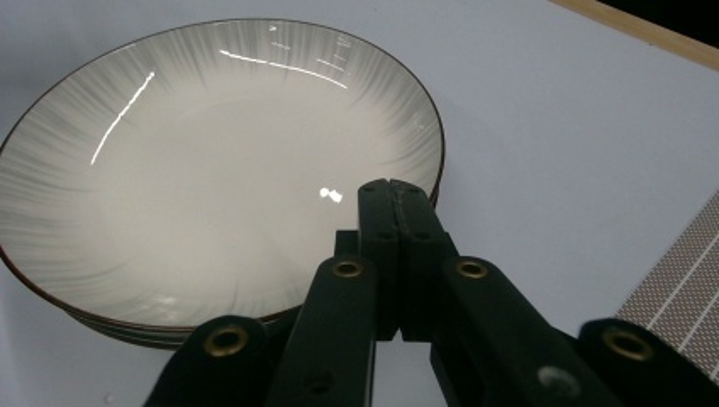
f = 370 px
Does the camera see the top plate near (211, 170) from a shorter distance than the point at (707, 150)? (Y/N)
Y.

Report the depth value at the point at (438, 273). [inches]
2.9 in.

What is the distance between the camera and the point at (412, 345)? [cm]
15.2 cm.

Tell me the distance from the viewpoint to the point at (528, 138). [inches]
9.2 in.

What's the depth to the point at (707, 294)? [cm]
17.0 cm.

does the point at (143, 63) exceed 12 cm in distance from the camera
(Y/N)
Y.

